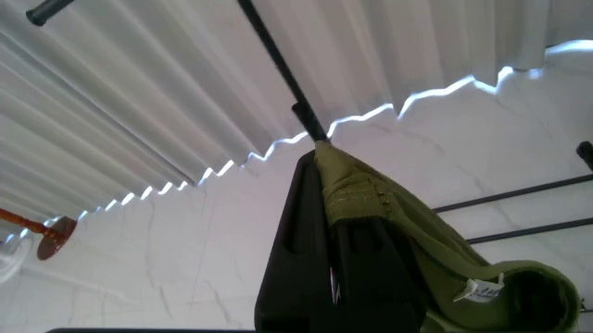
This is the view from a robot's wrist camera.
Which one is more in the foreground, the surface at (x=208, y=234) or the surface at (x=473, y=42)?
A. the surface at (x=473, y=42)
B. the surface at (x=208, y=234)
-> A
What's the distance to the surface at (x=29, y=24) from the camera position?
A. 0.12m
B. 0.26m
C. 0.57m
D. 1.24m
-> D
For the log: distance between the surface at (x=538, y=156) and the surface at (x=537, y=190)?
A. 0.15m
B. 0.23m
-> A
